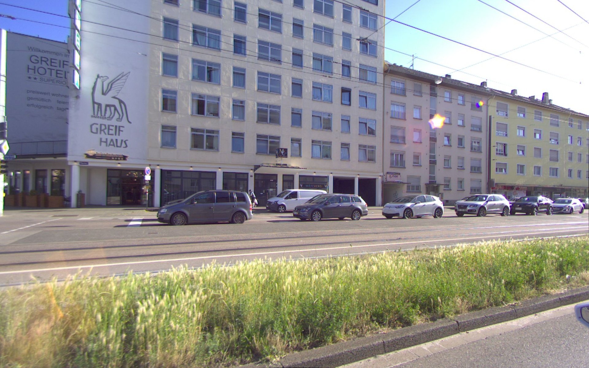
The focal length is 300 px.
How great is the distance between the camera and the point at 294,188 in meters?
25.2

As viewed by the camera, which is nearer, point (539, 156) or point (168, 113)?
point (168, 113)

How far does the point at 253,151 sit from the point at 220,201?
14.0 m

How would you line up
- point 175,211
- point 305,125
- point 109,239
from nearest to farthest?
point 109,239 → point 175,211 → point 305,125

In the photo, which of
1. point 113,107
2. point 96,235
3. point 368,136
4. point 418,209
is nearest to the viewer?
point 96,235

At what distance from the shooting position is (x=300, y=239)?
918 cm

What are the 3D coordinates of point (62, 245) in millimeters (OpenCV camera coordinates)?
(-5857, 1432, 7550)

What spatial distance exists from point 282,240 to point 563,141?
63.5m

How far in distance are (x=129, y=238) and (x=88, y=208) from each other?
15.5 m

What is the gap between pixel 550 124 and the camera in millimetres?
50120

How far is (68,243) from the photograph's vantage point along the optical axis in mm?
7948

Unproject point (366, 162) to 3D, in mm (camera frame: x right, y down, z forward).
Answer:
(7588, -2458, 32997)

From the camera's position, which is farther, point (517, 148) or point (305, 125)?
point (517, 148)

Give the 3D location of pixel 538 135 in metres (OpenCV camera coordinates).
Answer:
(38.82, -7.91, 48.55)

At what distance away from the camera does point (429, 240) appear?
9.34 meters

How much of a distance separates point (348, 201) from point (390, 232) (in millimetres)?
6064

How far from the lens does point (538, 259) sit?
5533 millimetres

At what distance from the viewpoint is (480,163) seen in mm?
42322

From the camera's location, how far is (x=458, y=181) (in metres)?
40.9

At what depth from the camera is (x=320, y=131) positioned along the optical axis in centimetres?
3057

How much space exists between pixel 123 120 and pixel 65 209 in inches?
294

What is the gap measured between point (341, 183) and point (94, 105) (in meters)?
28.6

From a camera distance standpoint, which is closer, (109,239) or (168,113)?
(109,239)
